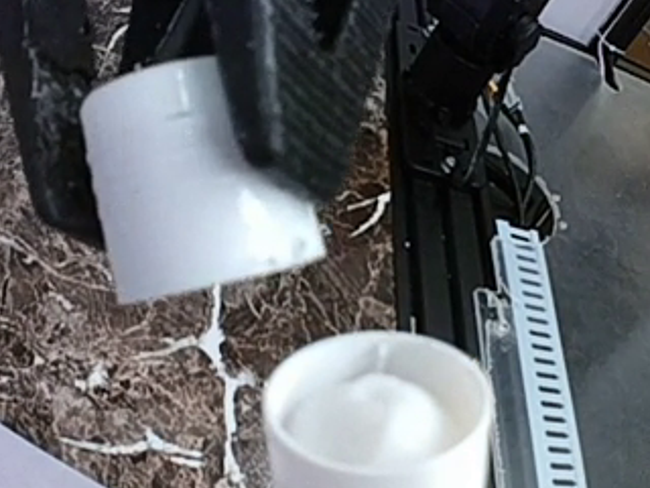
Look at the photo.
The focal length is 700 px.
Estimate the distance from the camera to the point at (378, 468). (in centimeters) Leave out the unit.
6
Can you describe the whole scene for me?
A black gripper holds a glossy white cylindrical object at a tilt above a brown marble-patterned surface with pale veins. Below it is an open white round container with something white and rounded inside. On the right are a black rail, some dark cables and a pale slotted strip beside a grey surface.
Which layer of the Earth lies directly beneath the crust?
The mantle
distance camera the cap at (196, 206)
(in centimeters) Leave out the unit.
7
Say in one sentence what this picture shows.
A black gripper is holding a white cylindrical object near an open white round container, over a brown marble-patterned surface.
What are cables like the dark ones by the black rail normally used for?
Carrying power or signals
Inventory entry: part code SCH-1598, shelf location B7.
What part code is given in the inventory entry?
The part code is SCH-1598.
